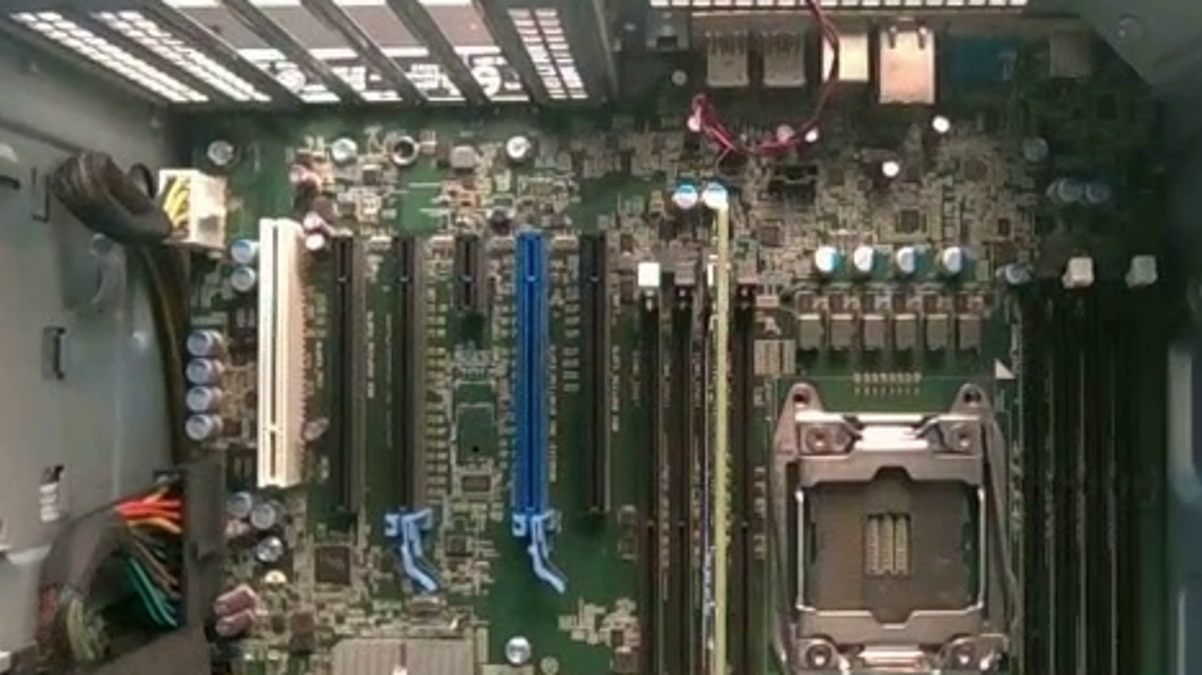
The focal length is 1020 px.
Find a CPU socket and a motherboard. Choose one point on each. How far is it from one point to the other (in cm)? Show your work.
CPU socket: pixel (891, 583), depth: about 33.0 cm
Motherboard: pixel (559, 369), depth: about 33.6 cm
Difference in the image plane: about 12.9 cm
Depth difference = 33.6 - 33.0 = 0.6 cm
Total distance = sqrt(difference in the image plane^2 + depth difference^2) = sqrt(12.9^2 + 0.6^2) = 12.9 cm
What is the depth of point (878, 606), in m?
0.330
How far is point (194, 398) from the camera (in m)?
0.329
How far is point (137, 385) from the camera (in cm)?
32.0
